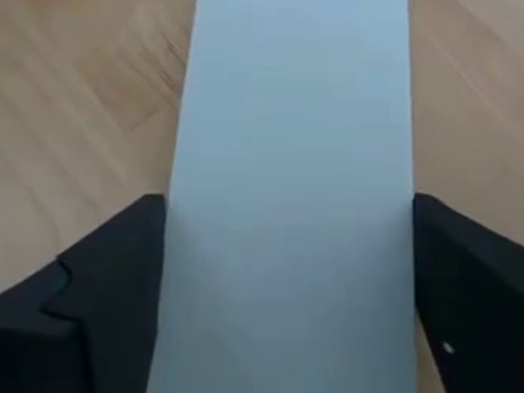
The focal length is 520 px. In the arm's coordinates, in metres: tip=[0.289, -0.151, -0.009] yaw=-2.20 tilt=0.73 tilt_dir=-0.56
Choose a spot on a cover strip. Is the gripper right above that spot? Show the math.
Cover strip: at (294, 146)
Where the gripper would land: (278, 219)
Error right in the picture ≈ 0.003 m
Error up in the picture ≈ 0.015 m
Picture right, in the arm's axes = (cos(yaw), sin(yaw)) = (cos(-2.20), sin(-2.20)) = (-0.589, -0.808)
Picture up, in the arm's axes = (-sin(yaw), cos(yaw)) = (0.808, -0.589)
Move = error right × picture right + error up × picture up = 0.003 × (-0.589, -0.808) + 0.015 × (0.808, -0.589) = (0.010, -0.011) m
Target = tip + move = (0.289, -0.151) + (0.010, -0.011) = (0.299, -0.162) m
Length of the move = √(0.010² + (-0.011)²) = 0.015 m
Lined up (within 0.02 m)? 0.015 < 0.02, so yes
